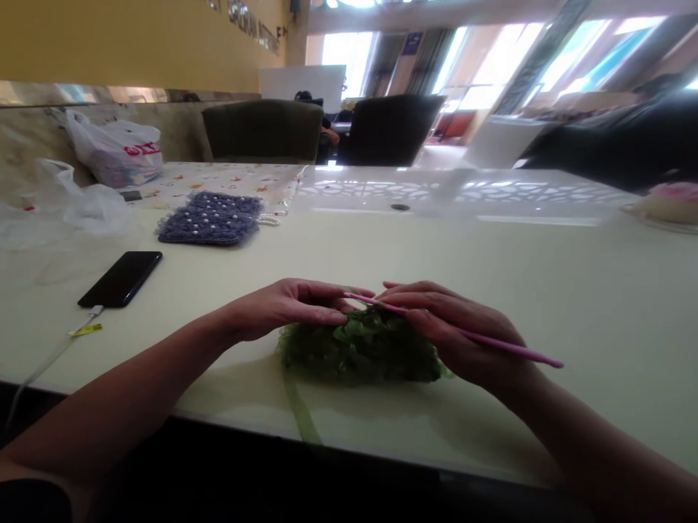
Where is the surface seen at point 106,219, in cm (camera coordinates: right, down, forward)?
(-48.6, -12.0, 33.7)

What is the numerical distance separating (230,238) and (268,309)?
325mm

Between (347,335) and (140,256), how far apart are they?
0.441 metres

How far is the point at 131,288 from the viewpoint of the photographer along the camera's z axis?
0.288 metres

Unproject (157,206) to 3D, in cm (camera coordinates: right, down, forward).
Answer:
(-56.9, -22.8, 55.2)

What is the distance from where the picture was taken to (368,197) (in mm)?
5622

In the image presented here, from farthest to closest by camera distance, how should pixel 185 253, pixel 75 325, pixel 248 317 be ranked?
pixel 185 253
pixel 75 325
pixel 248 317

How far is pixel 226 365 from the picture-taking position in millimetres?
242

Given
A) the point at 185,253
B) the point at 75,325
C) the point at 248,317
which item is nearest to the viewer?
the point at 248,317

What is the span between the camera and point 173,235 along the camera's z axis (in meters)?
0.412

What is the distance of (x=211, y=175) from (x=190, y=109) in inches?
33.83

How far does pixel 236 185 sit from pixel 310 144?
0.801 metres

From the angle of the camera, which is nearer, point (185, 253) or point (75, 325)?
point (75, 325)

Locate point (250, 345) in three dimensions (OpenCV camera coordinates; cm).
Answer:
(-12.0, 14.1, 25.9)

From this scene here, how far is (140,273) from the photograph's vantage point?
0.318 meters

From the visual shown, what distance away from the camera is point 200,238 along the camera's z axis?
422 mm

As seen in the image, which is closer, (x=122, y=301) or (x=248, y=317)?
(x=248, y=317)

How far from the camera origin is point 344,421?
231 millimetres

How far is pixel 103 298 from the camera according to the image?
0.256 meters

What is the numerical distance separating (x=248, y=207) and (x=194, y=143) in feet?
4.260

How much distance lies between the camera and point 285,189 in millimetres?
783

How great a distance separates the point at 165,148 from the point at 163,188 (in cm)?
62.5
